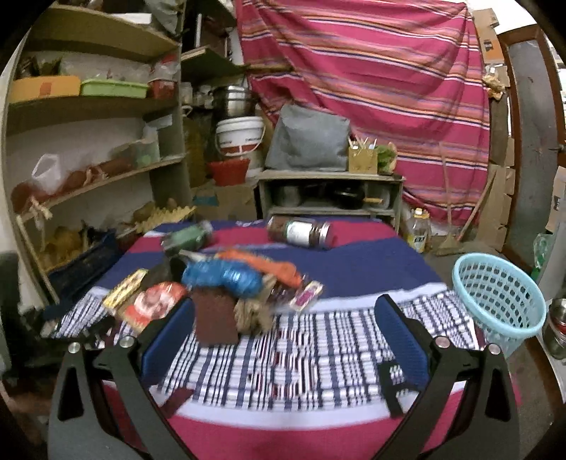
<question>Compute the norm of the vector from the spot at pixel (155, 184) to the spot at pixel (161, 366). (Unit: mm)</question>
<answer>approximately 1215 millimeters</answer>
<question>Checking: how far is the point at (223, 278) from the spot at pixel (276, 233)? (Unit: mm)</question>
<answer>approximately 248 millimeters</answer>
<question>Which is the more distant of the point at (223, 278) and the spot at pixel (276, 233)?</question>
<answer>the spot at pixel (276, 233)</answer>
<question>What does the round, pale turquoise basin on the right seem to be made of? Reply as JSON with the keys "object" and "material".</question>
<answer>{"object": "basin", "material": "plastic"}</answer>
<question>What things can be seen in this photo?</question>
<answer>There are dark gripper fingers, a table with a patterned cloth and a pile of items on it, shelves holding containers, a hanging textile, a round basin and a mirror.</answer>
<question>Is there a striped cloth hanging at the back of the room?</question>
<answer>Yes, there is.</answer>
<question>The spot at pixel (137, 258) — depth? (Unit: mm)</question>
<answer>approximately 464 millimeters</answer>
